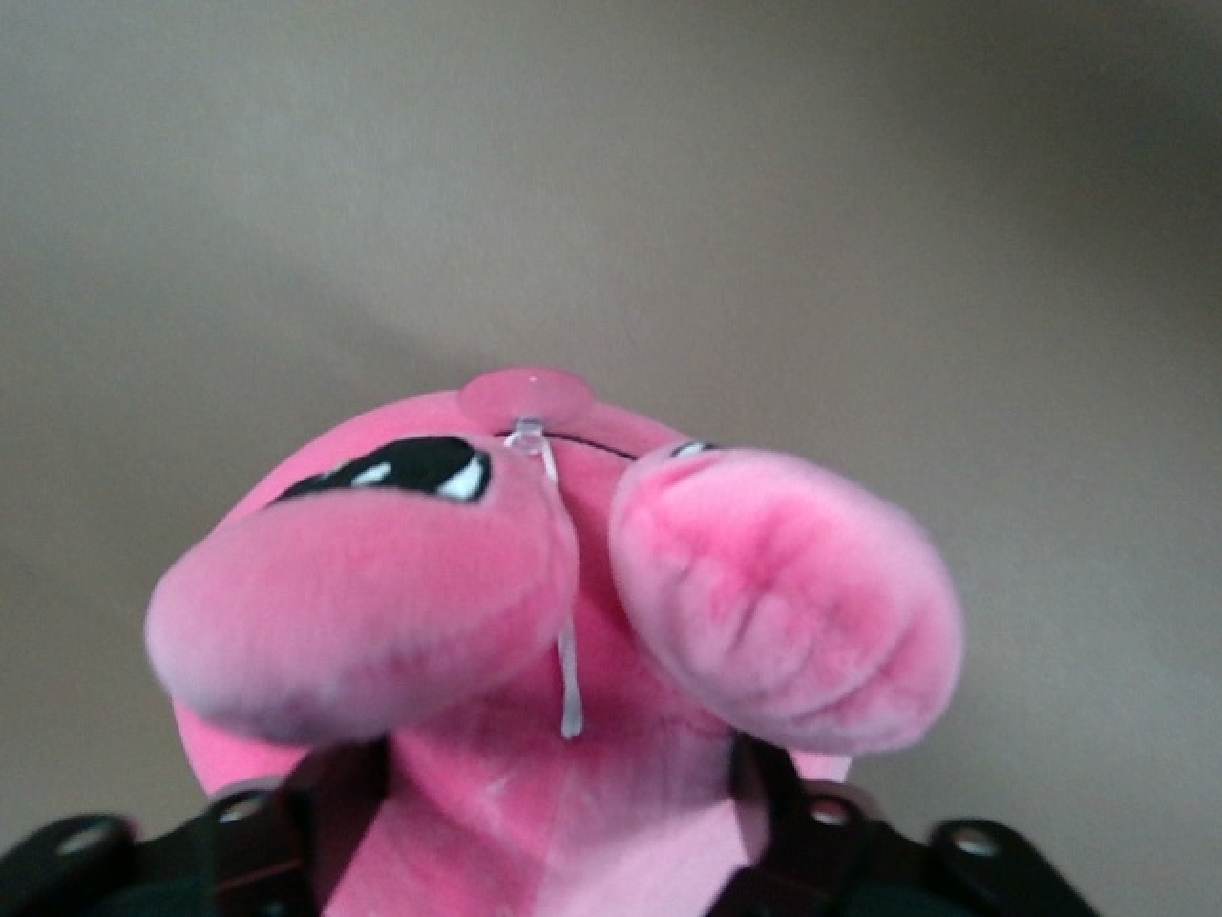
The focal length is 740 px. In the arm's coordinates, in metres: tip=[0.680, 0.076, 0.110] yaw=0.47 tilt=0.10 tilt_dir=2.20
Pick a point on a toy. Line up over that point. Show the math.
Toy: pixel (503, 574)
Spot straight below the gripper: (567, 730)
Offset right in the picture ≈ -0.009 m
Offset up in the picture ≈ 0.040 m
Picture right, in the arm's axes = (cos(yaw), sin(yaw)) = (cos(0.47), sin(0.47)) = (0.892, 0.453)
Picture up, in the arm's axes = (-sin(yaw), cos(yaw)) = (-0.453, 0.892)
Move = offset right × picture right + offset up × picture up = -0.009 × (0.892, 0.453) + 0.040 × (-0.453, 0.892) = (-0.026, 0.032) m
Target = tip + move = (0.680, 0.076) + (-0.026, 0.032) = (0.654, 0.108) m
Length of the move = √((-0.026)² + 0.032²) = 0.041 m
Lined up before the move (within 0.02 m)? 0.041 ≥ 0.02, so no
